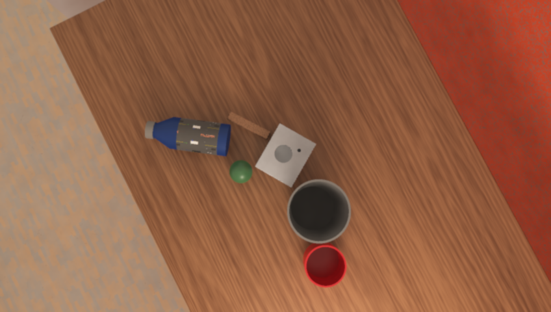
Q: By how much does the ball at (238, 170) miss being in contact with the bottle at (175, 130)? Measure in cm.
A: 1.6 cm
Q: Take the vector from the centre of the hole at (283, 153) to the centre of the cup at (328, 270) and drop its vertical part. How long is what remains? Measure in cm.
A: 19.3 cm
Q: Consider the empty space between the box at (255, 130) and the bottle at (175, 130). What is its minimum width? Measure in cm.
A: 0.7 cm
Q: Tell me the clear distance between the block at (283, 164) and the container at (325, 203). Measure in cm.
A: 1.0 cm
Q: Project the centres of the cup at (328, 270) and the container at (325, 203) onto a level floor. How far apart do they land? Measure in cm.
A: 9.1 cm
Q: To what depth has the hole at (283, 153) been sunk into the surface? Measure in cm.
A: 1.1 cm
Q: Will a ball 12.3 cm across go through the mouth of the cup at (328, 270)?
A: no
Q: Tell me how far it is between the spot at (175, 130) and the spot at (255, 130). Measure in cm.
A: 13.4 cm
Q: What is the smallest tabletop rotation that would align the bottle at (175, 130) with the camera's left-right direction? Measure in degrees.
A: 8°
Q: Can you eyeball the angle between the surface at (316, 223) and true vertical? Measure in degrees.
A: 90°
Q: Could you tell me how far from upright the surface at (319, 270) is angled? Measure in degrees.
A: 90°
